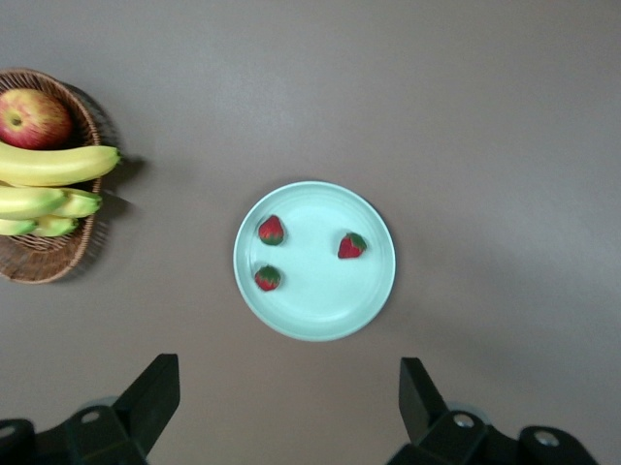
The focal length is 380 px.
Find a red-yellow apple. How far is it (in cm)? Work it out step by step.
Position in the image: (34, 116)
Opposite edges: (36, 90), (36, 149)
Size in the image = 149 - 90 = 59 px
Real size ≈ 6.7 cm
Distance from the camera = focal length * real size / size in the image = 380 * 6.7 / 59 = 43.2 cm
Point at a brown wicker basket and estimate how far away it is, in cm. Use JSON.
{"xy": [39, 257], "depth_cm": 52.2}
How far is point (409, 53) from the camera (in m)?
0.426
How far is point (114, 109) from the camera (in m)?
0.483
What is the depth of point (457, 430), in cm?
10.0
